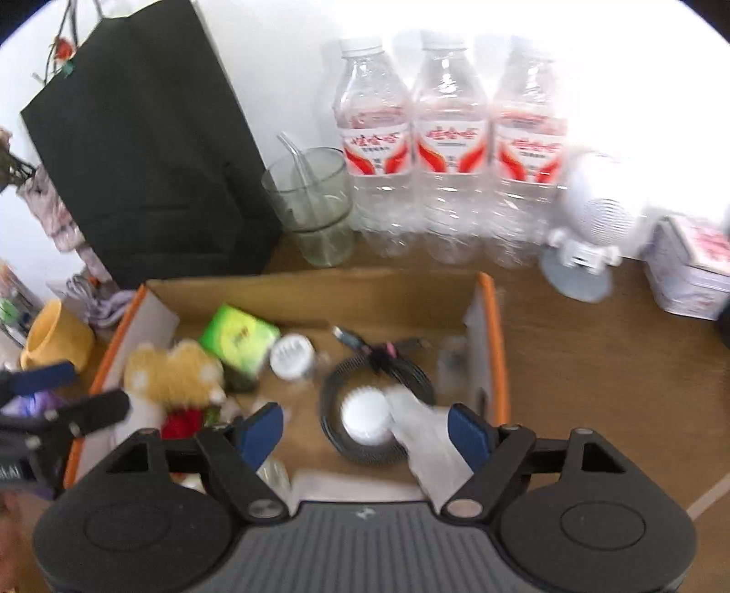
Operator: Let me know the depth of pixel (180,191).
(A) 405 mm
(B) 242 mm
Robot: (B)
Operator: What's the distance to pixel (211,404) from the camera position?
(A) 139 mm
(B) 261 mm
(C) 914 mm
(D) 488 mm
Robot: (B)
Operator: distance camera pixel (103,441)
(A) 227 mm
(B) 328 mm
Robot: (A)
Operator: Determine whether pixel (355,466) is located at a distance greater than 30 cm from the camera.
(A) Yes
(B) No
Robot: (B)
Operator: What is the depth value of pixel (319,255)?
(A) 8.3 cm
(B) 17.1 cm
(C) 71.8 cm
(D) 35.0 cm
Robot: (D)
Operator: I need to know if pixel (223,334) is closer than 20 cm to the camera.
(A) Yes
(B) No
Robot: (B)
